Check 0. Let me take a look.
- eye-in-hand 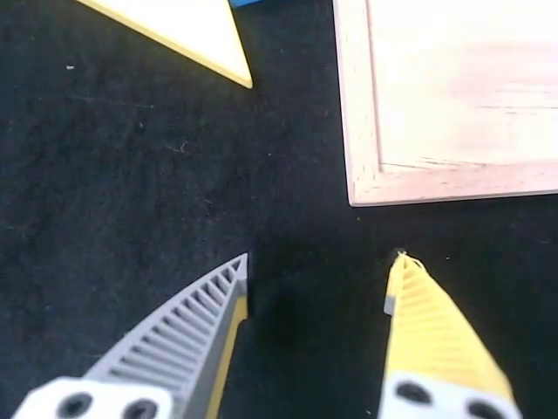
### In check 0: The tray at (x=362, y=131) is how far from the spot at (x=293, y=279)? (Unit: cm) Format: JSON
{"answer_cm": 5.6}

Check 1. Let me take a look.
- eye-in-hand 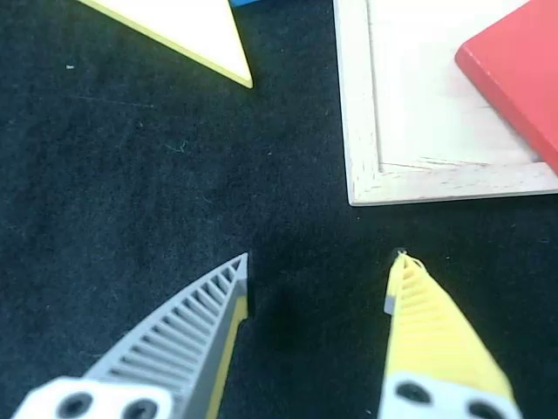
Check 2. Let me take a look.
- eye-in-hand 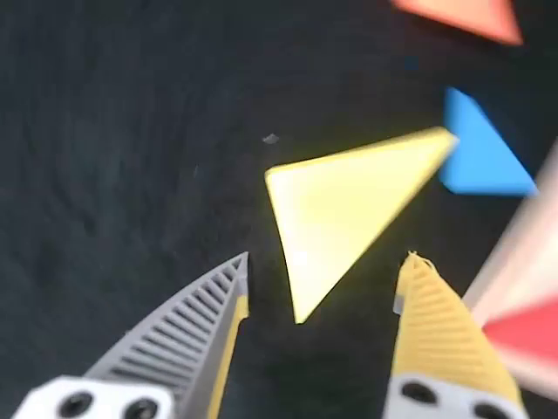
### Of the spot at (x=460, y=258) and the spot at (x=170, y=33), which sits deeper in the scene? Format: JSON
{"answer": "spot at (x=460, y=258)"}

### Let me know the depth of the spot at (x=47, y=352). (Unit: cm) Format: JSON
{"answer_cm": 17.8}

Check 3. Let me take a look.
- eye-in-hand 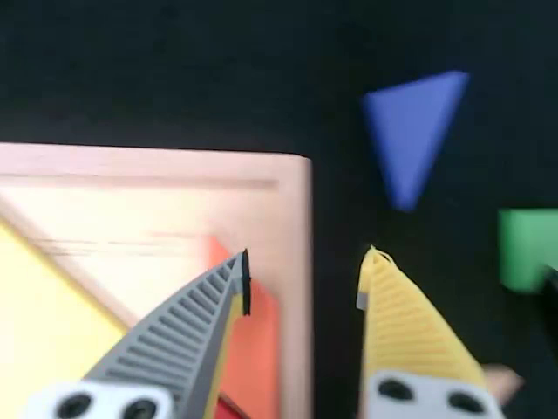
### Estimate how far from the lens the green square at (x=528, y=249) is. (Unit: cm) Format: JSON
{"answer_cm": 17.6}

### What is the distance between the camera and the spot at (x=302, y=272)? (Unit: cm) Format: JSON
{"answer_cm": 14.9}

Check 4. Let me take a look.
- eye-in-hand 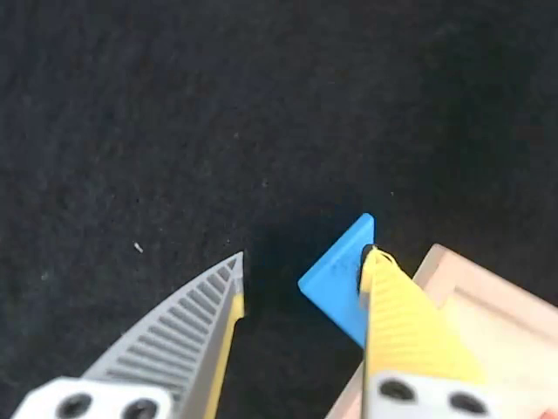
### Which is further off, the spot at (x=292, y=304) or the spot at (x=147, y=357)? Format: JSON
{"answer": "spot at (x=292, y=304)"}

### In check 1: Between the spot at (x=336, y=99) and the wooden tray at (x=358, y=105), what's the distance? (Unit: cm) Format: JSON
{"answer_cm": 0.8}

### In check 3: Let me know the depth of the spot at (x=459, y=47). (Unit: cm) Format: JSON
{"answer_cm": 16.7}

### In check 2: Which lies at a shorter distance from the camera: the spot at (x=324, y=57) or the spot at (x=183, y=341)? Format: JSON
{"answer": "spot at (x=183, y=341)"}

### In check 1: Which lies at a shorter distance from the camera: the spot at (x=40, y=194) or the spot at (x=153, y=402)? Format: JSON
{"answer": "spot at (x=153, y=402)"}

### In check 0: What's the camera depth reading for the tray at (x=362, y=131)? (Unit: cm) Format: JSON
{"answer_cm": 13.8}

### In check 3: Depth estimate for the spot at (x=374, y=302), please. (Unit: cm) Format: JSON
{"answer_cm": 10.3}

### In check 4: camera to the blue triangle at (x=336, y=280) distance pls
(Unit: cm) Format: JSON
{"answer_cm": 13.5}

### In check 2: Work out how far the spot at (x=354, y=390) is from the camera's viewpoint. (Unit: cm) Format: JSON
{"answer_cm": 19.0}

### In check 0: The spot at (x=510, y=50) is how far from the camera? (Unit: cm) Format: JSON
{"answer_cm": 14.2}

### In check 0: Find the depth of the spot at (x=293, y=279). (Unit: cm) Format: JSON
{"answer_cm": 13.5}

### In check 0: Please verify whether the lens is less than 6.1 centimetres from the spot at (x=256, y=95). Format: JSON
{"answer": false}

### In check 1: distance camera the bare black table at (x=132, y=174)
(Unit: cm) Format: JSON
{"answer_cm": 13.9}

